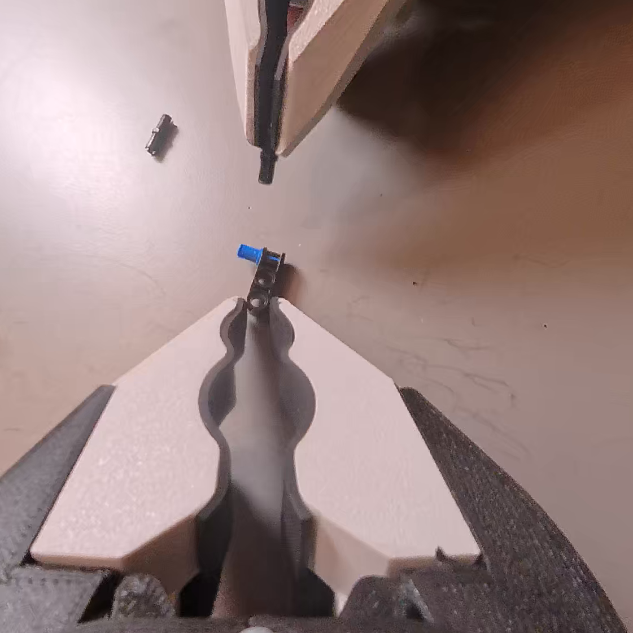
**Can you tell how far the point at x=533, y=370 is from the camera?**
Approximately 144 millimetres.

**What's the depth of the point at x=207, y=396 in this frame?**
Approximately 91 millimetres.

**Relative to the camera, is the point at x=470, y=338 farther off than the point at x=88, y=64? (yes/no)**
No.

**Need the farther of the point at x=597, y=366 and the point at x=575, y=147 from the camera.**
The point at x=575, y=147.

**the depth at the point at x=81, y=76?**
Approximately 197 millimetres.

